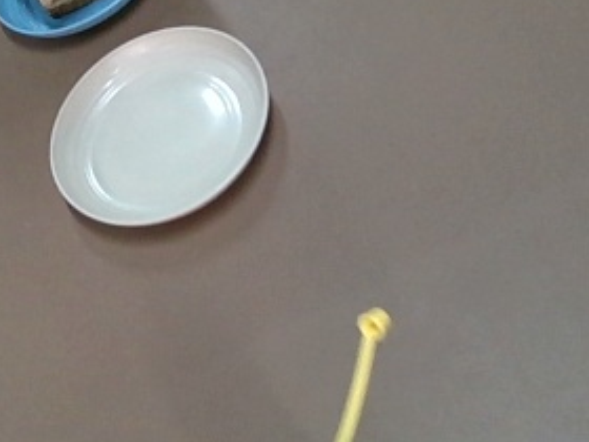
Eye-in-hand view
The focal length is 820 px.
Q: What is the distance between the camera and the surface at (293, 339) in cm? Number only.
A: 57.9
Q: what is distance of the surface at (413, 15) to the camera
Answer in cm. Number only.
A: 68.5
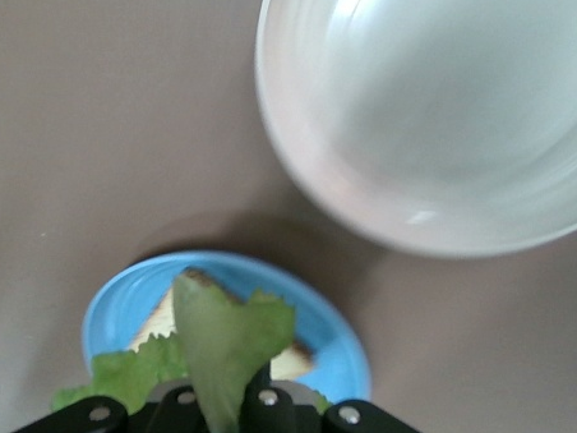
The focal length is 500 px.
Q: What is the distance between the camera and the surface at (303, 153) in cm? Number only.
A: 26.0
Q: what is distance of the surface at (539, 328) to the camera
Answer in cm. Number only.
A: 31.1
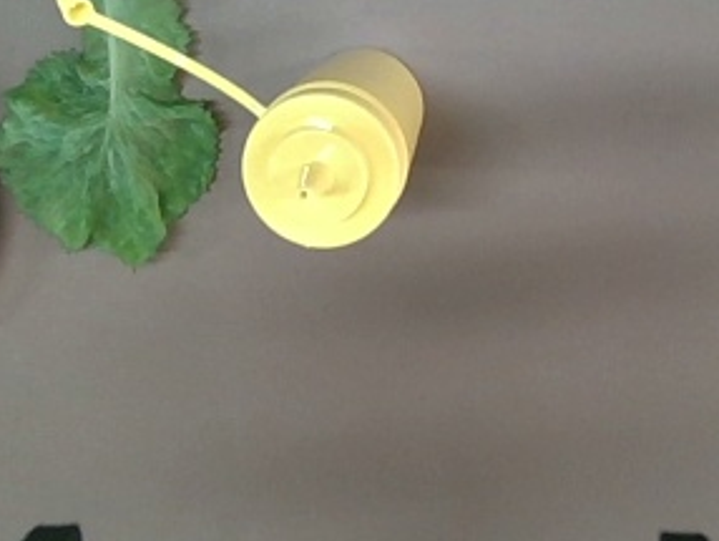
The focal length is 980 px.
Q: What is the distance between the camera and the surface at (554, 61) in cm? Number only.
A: 51.1
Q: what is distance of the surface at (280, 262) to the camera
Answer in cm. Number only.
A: 56.5
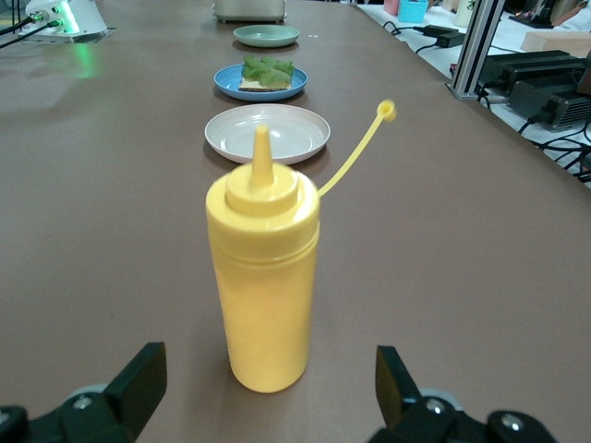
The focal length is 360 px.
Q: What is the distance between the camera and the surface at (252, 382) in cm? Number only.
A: 26.6
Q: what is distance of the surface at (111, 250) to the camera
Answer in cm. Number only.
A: 38.5
